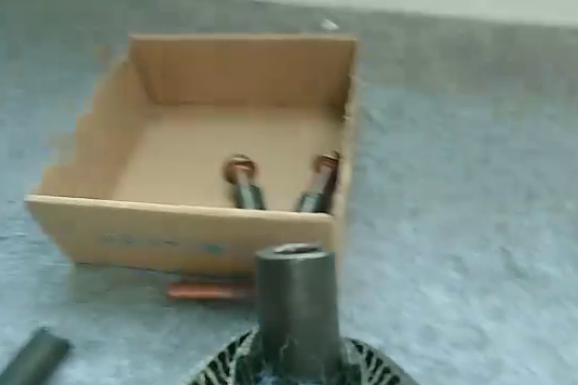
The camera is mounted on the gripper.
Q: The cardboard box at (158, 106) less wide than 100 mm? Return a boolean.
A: False
